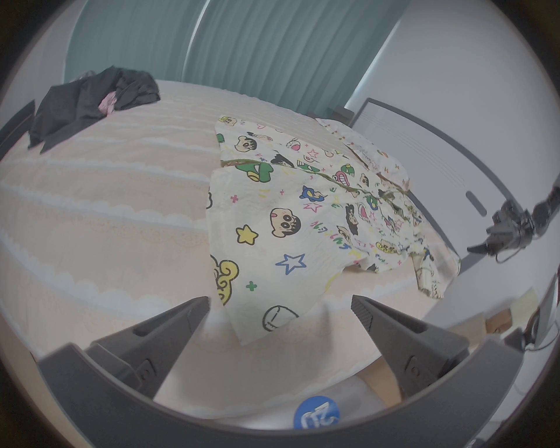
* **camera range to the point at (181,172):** 16.5 centimetres
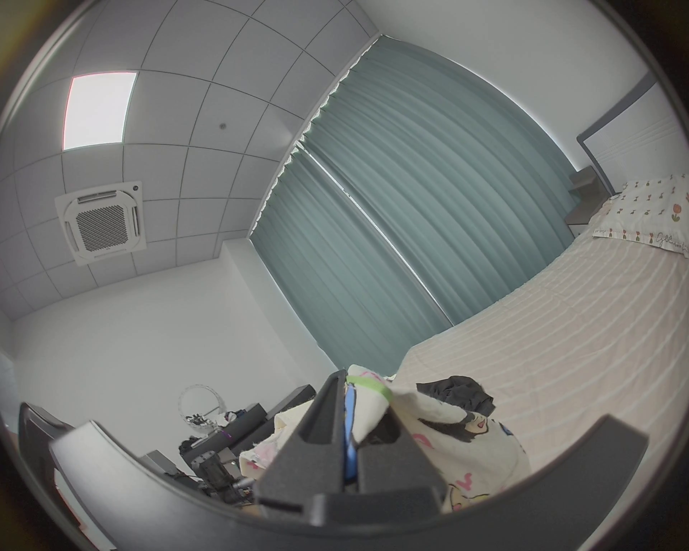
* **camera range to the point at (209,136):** 122.0 centimetres
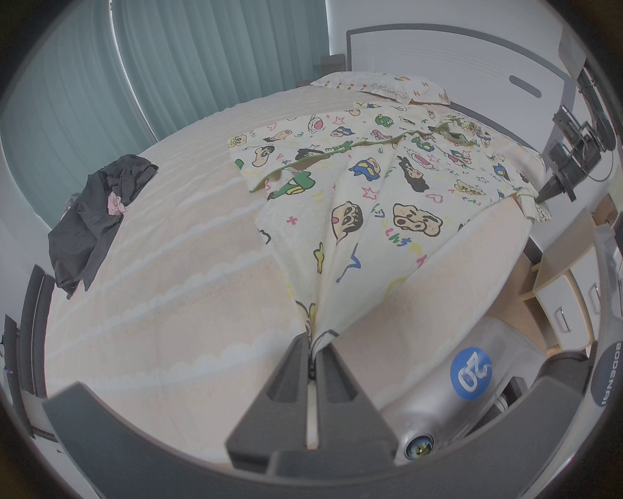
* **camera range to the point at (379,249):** 12.6 centimetres
